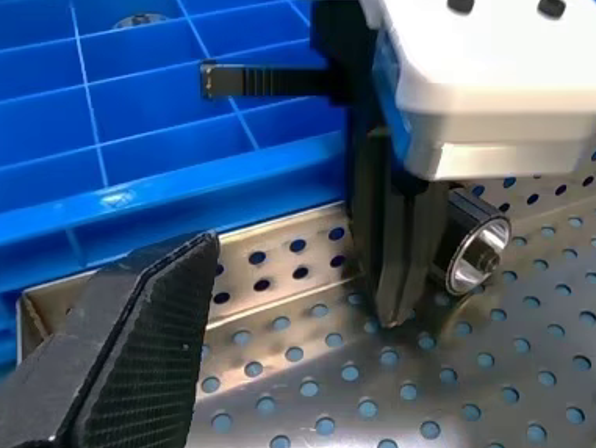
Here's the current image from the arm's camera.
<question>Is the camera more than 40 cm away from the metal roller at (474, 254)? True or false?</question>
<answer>false</answer>
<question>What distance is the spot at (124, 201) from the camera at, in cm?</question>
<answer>18.4 cm</answer>
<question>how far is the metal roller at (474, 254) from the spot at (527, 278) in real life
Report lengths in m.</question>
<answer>0.026 m</answer>
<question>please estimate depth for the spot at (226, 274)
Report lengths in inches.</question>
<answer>8.2 in</answer>
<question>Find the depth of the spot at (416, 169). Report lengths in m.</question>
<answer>0.121 m</answer>
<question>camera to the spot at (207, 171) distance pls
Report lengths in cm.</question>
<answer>19.4 cm</answer>
